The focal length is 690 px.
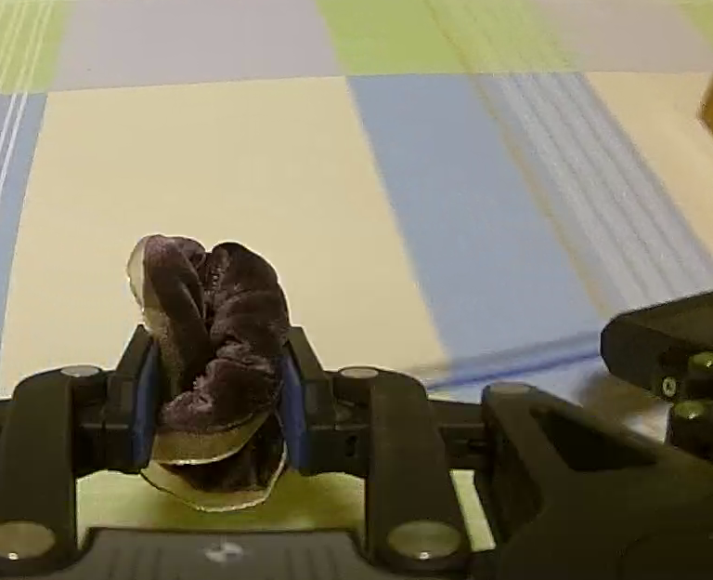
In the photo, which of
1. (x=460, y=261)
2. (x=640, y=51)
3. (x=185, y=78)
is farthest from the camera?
(x=640, y=51)

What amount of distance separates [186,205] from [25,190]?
6.5 cm

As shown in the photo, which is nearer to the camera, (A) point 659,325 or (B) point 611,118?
(A) point 659,325

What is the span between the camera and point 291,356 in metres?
0.13

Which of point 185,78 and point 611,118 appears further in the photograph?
point 611,118

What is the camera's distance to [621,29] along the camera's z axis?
423mm

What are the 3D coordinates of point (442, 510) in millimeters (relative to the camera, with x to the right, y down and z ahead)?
(10, 24, 73)

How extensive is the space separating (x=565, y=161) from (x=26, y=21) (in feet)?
0.95

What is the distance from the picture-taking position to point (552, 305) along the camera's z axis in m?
0.26

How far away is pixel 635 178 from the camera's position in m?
0.32

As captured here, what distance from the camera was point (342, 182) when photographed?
0.922ft

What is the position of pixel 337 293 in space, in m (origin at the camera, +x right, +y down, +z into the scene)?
(-0.007, 0.001, 0.244)

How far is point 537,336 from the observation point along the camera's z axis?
247 millimetres

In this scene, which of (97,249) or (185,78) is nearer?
(97,249)

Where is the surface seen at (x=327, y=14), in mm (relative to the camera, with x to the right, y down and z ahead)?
(-14, -155, 371)

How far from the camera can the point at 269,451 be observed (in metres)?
0.14

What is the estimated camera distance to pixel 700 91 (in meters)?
0.39

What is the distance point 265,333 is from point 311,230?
0.407ft

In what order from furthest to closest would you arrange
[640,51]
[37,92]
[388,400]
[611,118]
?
[640,51]
[611,118]
[37,92]
[388,400]

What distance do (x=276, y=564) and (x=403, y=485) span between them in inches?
0.81

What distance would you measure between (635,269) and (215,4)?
26.3 centimetres

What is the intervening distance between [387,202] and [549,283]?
0.07 m

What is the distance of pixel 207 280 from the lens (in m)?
0.15
